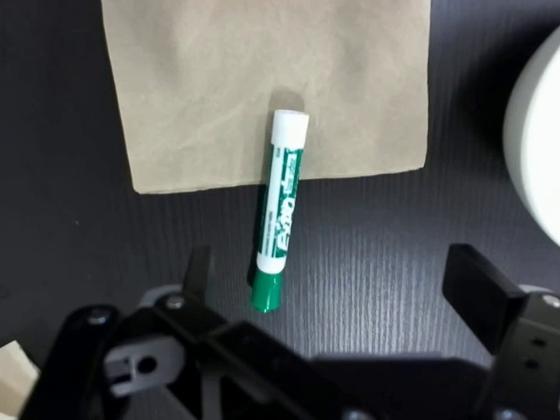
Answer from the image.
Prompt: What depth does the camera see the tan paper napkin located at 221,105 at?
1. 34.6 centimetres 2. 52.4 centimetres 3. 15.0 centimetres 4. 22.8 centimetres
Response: 4

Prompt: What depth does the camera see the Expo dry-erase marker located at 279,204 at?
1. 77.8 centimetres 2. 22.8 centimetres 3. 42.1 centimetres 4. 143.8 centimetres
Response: 2

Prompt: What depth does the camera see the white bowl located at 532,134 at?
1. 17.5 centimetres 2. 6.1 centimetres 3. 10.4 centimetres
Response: 1

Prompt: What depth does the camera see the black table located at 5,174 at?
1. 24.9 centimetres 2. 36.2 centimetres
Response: 1

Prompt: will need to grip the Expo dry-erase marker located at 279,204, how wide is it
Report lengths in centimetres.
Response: 1.7 centimetres

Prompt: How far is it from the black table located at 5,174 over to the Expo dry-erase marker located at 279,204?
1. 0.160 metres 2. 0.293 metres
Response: 1

